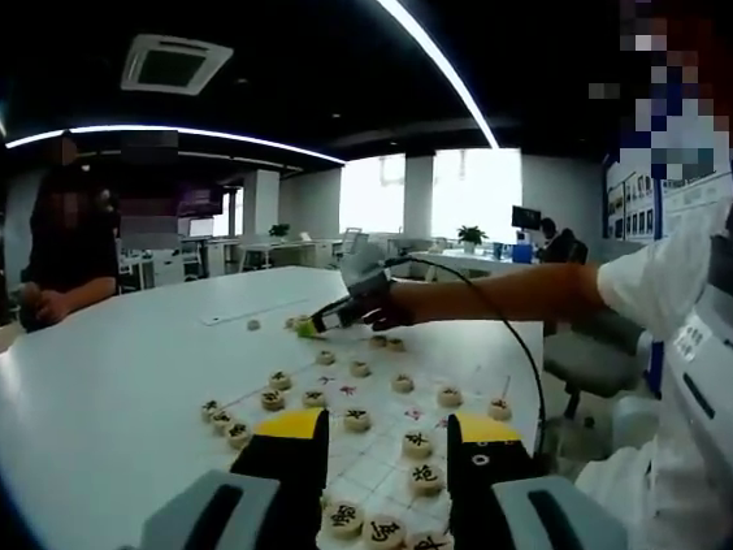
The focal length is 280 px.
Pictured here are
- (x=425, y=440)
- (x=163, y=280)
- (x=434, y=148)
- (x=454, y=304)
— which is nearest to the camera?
(x=425, y=440)

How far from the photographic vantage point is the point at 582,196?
329.0 cm

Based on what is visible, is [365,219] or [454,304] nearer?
[454,304]

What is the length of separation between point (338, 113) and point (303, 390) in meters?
4.334

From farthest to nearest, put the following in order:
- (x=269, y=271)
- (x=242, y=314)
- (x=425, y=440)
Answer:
(x=269, y=271)
(x=242, y=314)
(x=425, y=440)

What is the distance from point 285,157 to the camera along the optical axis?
585.7 centimetres

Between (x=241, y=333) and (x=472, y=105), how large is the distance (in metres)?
3.406

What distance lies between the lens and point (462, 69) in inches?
87.10

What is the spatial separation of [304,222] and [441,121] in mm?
4210

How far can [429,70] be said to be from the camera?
2415mm

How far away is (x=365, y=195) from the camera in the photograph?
5.818m

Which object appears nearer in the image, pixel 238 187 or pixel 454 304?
pixel 454 304

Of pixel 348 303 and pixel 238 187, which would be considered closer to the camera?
pixel 348 303

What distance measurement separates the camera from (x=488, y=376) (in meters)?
0.322

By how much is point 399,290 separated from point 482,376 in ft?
0.602

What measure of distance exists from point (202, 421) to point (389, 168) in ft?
19.036

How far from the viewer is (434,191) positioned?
4.830m

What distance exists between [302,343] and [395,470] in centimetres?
29.1

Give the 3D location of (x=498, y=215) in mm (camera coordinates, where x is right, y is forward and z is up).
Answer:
(2208, 4172, 1027)

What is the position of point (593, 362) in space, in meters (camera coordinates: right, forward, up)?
(0.807, 0.693, -0.303)

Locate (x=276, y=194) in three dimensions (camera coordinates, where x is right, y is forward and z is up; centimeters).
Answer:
(-236.0, 667.7, 210.5)

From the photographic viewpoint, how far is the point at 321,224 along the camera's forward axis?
6.485m

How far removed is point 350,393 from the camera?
0.969 ft
